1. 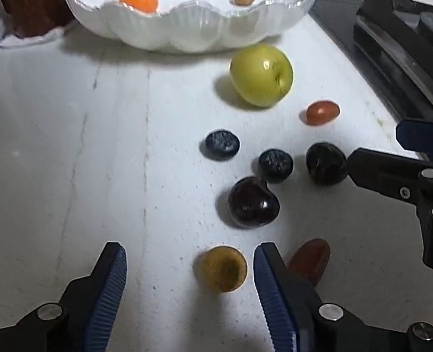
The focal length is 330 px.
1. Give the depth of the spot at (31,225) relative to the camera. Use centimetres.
Roughly 17.5 cm from the viewpoint.
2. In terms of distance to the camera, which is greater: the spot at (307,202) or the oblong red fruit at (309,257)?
The spot at (307,202) sits farther back.
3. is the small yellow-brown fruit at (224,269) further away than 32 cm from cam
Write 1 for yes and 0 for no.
0
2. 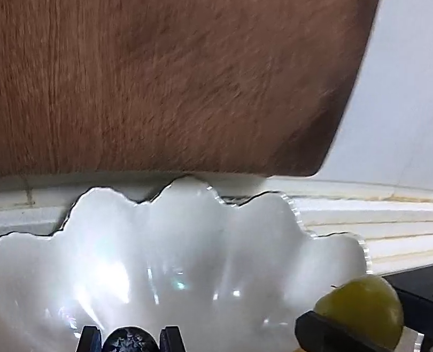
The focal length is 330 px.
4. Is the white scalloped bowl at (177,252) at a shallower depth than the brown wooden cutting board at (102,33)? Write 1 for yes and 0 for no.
0
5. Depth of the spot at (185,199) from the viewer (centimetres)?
Looks like 21.1 cm.
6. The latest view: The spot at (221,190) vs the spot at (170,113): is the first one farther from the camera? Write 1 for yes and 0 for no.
1
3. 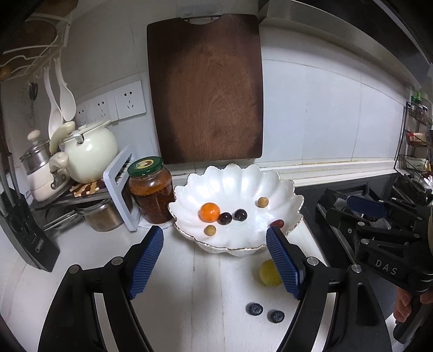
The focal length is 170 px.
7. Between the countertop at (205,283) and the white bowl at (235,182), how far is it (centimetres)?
Around 28.5 cm.
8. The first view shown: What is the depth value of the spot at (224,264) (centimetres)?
Close to 15.1 cm.
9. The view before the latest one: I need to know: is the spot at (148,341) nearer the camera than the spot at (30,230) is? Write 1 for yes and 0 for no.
1
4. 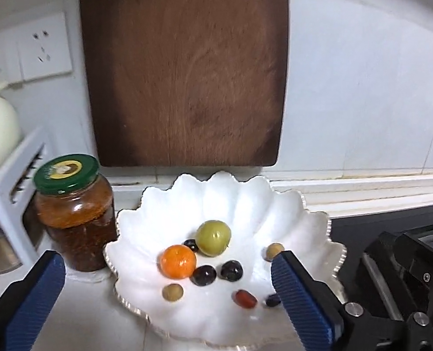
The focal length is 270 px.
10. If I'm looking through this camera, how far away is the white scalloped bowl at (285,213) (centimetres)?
39.8 cm from the camera.
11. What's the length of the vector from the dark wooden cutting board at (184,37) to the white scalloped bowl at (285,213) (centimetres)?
Close to 28.2 cm.
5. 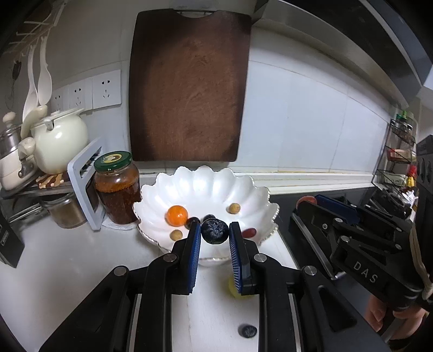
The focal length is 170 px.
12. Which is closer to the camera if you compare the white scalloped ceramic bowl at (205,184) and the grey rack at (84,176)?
I'd say the grey rack.
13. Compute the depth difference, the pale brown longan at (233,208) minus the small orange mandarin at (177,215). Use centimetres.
Roughly 5.1 cm.
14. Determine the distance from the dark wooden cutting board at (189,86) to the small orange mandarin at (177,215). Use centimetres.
Roughly 27.4 cm in a straight line.
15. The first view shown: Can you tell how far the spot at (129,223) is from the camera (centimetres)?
Looks like 18.1 cm.
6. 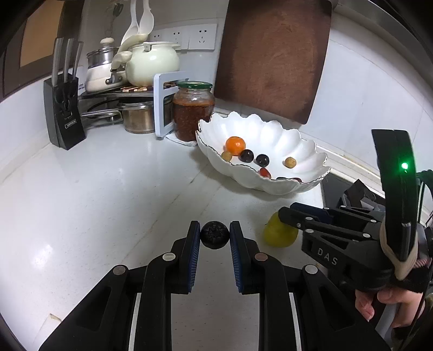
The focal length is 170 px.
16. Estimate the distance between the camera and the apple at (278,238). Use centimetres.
I'd estimate 18.4 cm.
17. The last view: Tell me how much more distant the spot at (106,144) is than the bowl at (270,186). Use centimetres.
About 13.9 cm further away.
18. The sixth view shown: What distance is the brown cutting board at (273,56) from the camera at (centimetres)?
Roughly 29.9 cm.
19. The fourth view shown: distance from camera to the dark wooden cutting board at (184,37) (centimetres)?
The dark wooden cutting board at (184,37) sits about 30.3 cm away.
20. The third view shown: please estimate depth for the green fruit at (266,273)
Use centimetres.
I'd estimate 22.1 cm.
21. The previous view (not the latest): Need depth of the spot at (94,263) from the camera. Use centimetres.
23.0 cm, roughly.
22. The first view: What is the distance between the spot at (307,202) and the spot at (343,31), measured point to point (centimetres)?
About 26.5 cm.
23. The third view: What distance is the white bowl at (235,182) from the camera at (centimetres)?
Estimated at 46.0 cm.
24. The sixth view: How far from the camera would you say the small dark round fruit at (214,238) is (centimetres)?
The camera is 11.7 cm from the small dark round fruit at (214,238).
